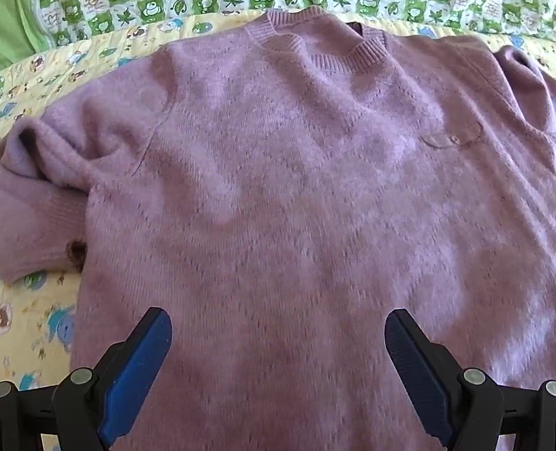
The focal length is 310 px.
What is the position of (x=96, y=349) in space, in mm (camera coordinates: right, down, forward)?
(-111, 75, 157)

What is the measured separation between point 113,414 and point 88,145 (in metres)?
0.26

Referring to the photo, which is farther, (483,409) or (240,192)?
(240,192)

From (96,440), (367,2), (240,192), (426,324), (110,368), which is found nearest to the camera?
(96,440)

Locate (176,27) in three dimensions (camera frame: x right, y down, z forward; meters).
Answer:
(-0.147, -0.288, 0.373)

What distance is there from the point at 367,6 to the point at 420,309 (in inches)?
16.53

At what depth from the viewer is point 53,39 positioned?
1.082ft

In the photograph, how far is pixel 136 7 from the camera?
33.0 cm

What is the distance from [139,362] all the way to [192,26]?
44.8 cm

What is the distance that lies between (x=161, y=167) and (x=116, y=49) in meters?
0.30

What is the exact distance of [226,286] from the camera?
19.3 cm

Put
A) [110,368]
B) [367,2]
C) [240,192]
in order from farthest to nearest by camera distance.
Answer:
[367,2]
[240,192]
[110,368]

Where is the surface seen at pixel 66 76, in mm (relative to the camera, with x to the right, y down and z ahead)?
(-344, -245, 384)

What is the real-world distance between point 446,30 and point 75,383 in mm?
586

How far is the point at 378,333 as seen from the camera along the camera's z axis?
17.2 cm

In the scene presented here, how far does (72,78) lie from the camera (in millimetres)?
382

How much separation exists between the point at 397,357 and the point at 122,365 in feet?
0.30

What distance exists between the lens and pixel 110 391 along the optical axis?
0.212 ft

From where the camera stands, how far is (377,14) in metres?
0.38

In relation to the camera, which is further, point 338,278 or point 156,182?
point 156,182

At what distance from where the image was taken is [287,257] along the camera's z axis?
0.20m

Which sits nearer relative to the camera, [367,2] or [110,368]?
[110,368]

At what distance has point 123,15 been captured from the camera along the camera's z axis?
0.34 m
